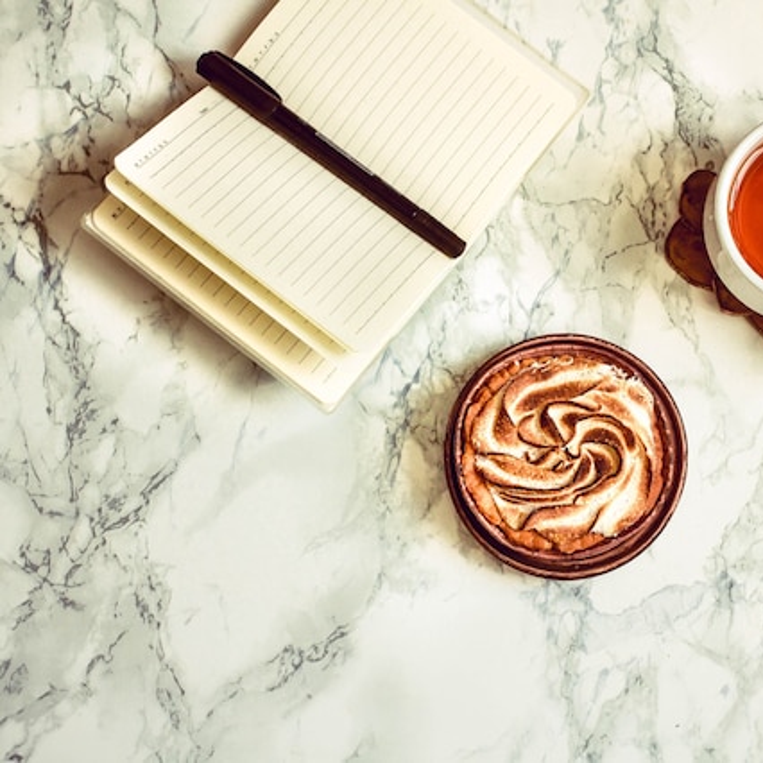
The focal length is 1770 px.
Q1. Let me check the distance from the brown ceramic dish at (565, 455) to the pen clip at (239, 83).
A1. Best guess: 21.0 cm.

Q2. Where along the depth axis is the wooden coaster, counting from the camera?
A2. It's 78.7 cm away.

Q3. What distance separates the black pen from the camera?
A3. 74.5 cm from the camera.

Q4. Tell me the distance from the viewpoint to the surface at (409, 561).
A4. Looks like 77.9 cm.

